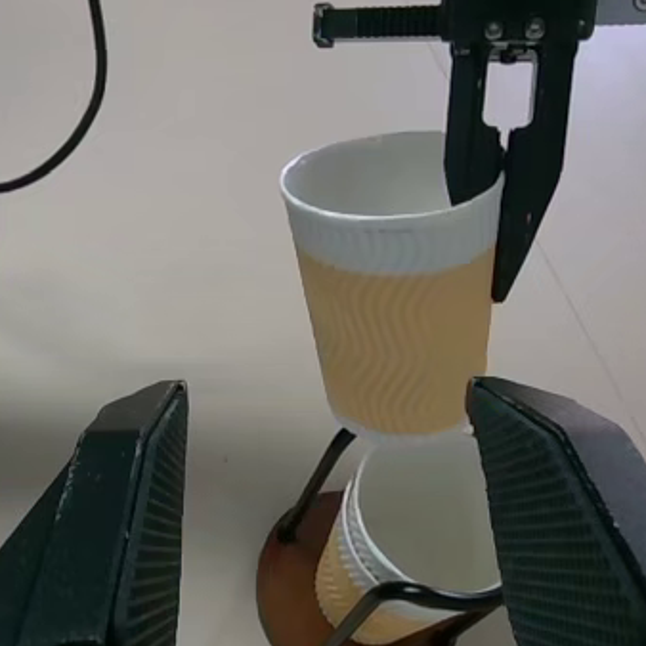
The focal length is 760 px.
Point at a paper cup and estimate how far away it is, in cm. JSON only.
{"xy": [396, 262], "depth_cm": 21.7}
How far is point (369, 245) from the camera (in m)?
0.21
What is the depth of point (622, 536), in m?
0.06
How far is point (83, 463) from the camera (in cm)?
7.4
